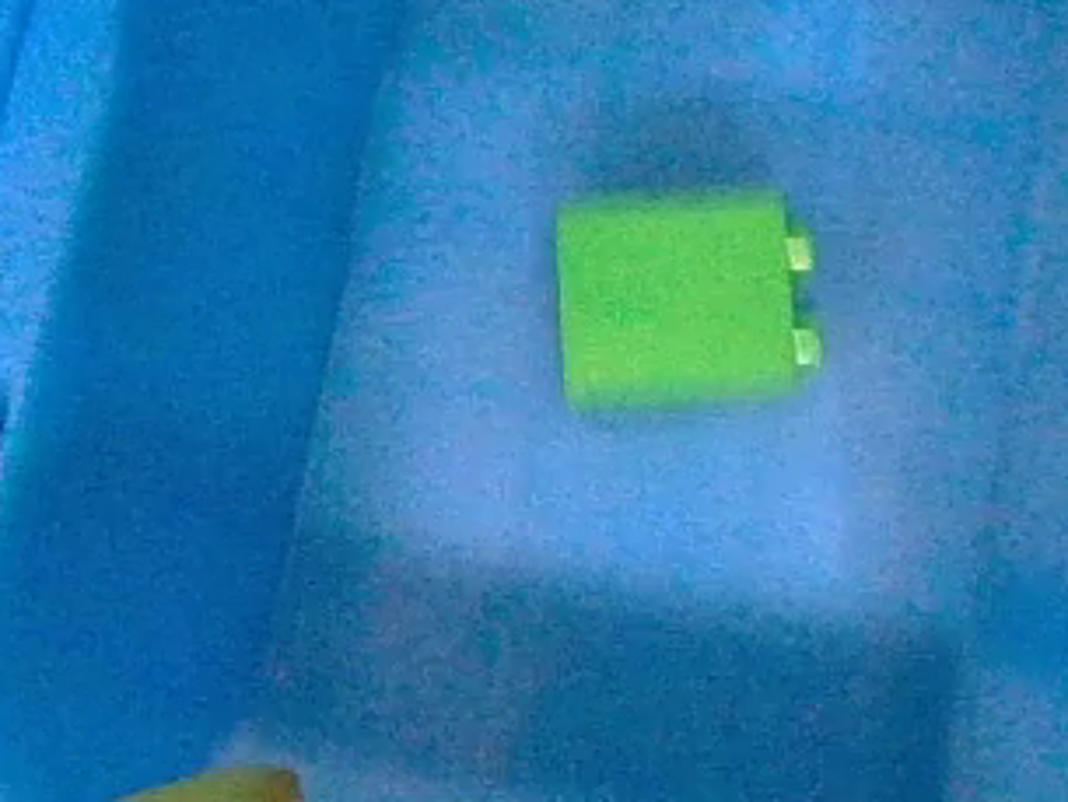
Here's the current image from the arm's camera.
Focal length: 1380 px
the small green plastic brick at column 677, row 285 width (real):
3.8 centimetres
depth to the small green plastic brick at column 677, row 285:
22.5 centimetres
